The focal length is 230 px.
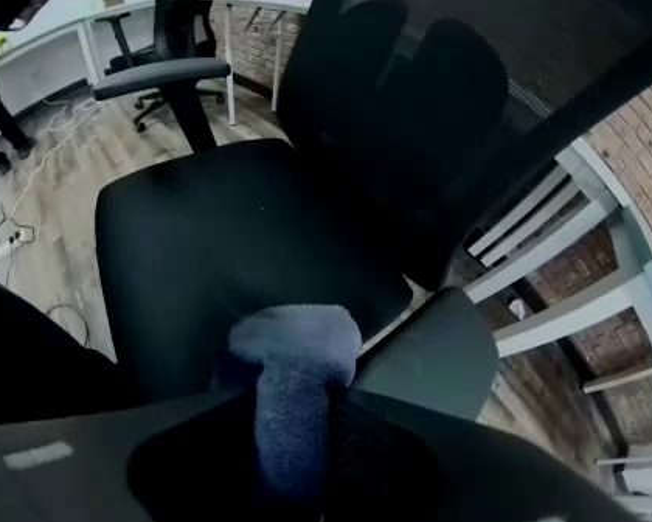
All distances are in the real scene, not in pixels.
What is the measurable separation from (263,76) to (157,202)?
5.572 feet

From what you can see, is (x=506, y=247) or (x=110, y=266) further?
(x=506, y=247)

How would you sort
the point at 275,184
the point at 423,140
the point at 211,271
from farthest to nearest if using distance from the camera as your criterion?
the point at 275,184, the point at 211,271, the point at 423,140

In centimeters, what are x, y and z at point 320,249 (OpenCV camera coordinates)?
(-0.8, -1.9, 37.9)

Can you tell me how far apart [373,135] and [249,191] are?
0.760ft

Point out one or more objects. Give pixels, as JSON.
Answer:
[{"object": "blue cloth", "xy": [292, 368]}]

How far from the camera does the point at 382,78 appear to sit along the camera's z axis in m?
0.275

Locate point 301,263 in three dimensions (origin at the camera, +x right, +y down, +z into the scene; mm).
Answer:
(-36, 3, 357)

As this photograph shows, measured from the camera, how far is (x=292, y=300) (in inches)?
12.63

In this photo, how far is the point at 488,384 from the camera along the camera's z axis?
0.457ft

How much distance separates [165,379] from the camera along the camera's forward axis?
0.744 ft

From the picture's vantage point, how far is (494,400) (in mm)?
800

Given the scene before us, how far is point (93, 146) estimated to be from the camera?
97.0 cm

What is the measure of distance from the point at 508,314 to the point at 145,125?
92.03 inches

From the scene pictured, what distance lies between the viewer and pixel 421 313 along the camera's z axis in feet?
0.521

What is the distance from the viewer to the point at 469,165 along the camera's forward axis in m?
0.240

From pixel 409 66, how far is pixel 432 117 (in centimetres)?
7.6

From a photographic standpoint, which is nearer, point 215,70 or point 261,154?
point 215,70
